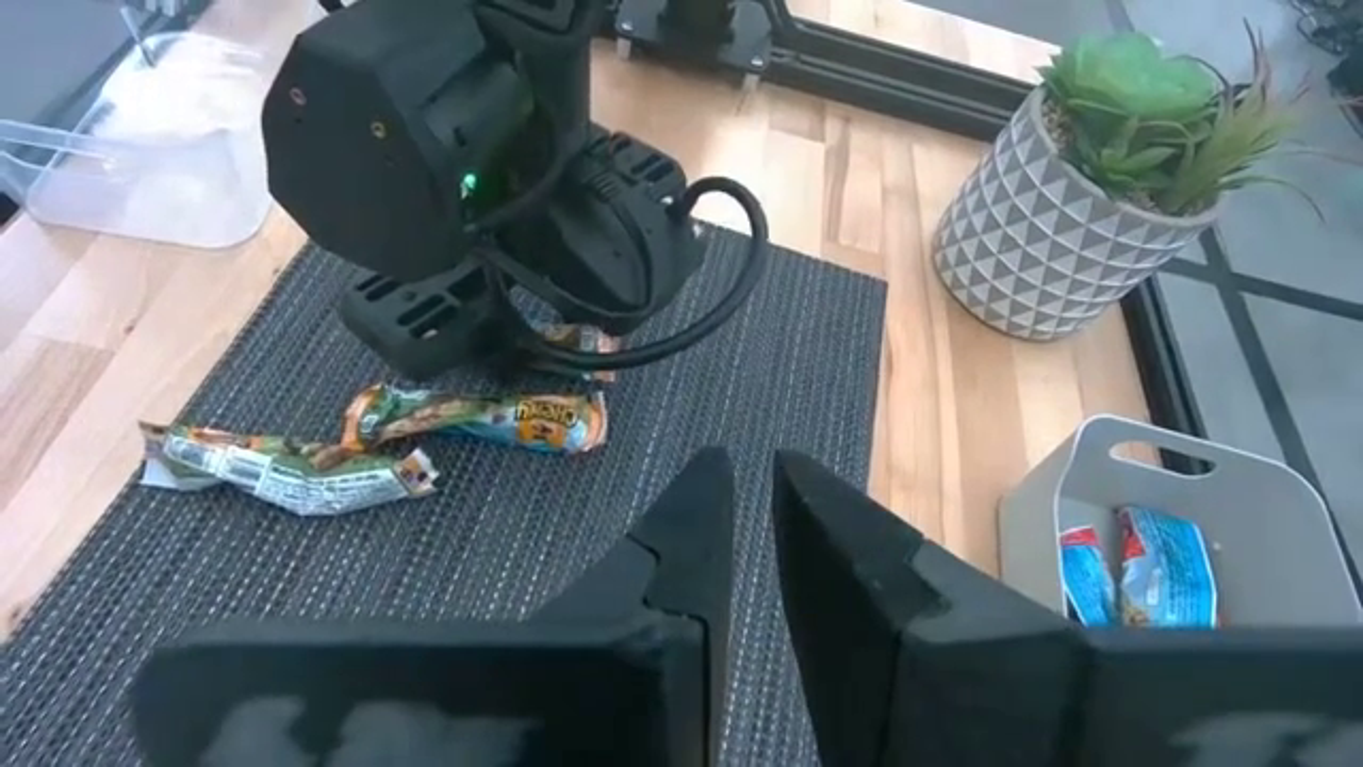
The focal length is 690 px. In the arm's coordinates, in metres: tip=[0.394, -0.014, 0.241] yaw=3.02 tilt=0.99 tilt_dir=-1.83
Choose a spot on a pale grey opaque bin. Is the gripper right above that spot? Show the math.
Pale grey opaque bin: pixel (1257, 510)
Spot straight below the gripper: (587, 739)
Offset right in the picture ~ 0.351 m
Offset up in the picture ~ 0.113 m
Picture right, in the arm's axes = (cos(yaw), sin(yaw)) = (cos(3.02), sin(3.02)) = (-0.993, 0.121)
Picture up, in the arm's axes = (-sin(yaw), cos(yaw)) = (-0.121, -0.993)
Move = offset right * picture right + offset up * picture up = 0.351 * (-0.993, 0.121) + 0.113 * (-0.121, -0.993) = (-0.362, -0.070) m
Goal = tip + move = (0.394, -0.014) + (-0.362, -0.070) = (0.032, -0.084) m
Distance to move = sqrt((-0.362)**2 + (-0.070)**2) = 0.369 m
Lined up (within 0.02 m)? 0.369 >= 0.02, so no
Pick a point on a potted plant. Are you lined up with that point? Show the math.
Potted plant: pixel (1138, 137)
Spot straight below the gripper: (587, 739)
Offset right in the picture ~ 0.267 m
Offset up in the picture ~ 0.286 m
Picture right, in the arm's axes = (cos(yaw), sin(yaw)) = (cos(3.02), sin(3.02)) = (-0.993, 0.121)
Picture up, in the arm's axes = (-sin(yaw), cos(yaw)) = (-0.121, -0.993)
Move = offset right * picture right + offset up * picture up = 0.267 * (-0.993, 0.121) + 0.286 * (-0.121, -0.993) = (-0.300, -0.252) m
Goal = tip + move = (0.394, -0.014) + (-0.300, -0.252) = (0.094, -0.266) m
Distance to move = sqrt((-0.300)**2 + (-0.252)**2) = 0.392 m
Lined up (within 0.02 m)? 0.392 >= 0.02, so no
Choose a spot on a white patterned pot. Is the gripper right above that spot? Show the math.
White patterned pot: pixel (1044, 248)
Spot straight below the gripper: (587, 739)
Offset right in the picture ~ 0.247 m
Offset up in the picture ~ 0.262 m
Picture right, in the arm's axes = (cos(yaw), sin(yaw)) = (cos(3.02), sin(3.02)) = (-0.993, 0.121)
Picture up, in the arm's axes = (-sin(yaw), cos(yaw)) = (-0.121, -0.993)
Move = offset right * picture right + offset up * picture up = 0.247 * (-0.993, 0.121) + 0.262 * (-0.121, -0.993) = (-0.277, -0.230) m
Goal = tip + move = (0.394, -0.014) + (-0.277, -0.230) = (0.117, -0.244) m
Distance to move = sqrt((-0.277)**2 + (-0.230)**2) = 0.360 m
Lined up (within 0.02 m)? 0.360 >= 0.02, so no
